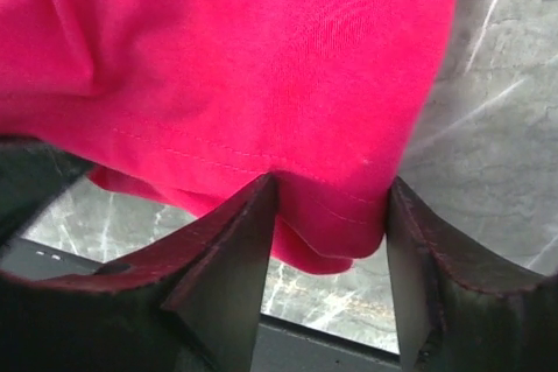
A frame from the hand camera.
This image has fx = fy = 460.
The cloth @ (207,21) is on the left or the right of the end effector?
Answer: left
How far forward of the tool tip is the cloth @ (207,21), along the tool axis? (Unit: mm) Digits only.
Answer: 34
